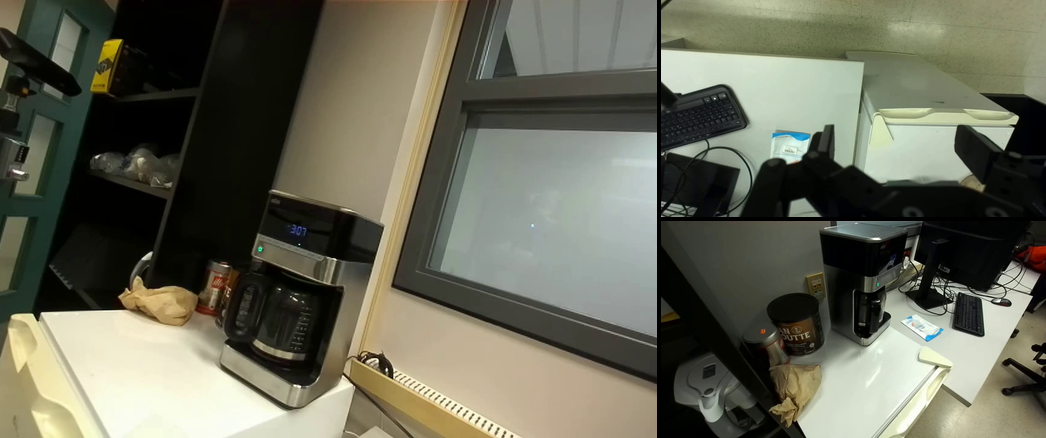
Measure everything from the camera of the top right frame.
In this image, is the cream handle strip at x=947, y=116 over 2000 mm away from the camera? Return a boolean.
False
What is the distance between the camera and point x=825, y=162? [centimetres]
I'd estimate 11.0 cm.
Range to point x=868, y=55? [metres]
I'd say 1.369 m.
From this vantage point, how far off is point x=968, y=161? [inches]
I'd say 5.7 in.
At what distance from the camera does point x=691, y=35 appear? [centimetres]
132.3 cm, roughly.
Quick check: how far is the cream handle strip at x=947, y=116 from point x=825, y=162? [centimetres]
I get 65.0 cm.
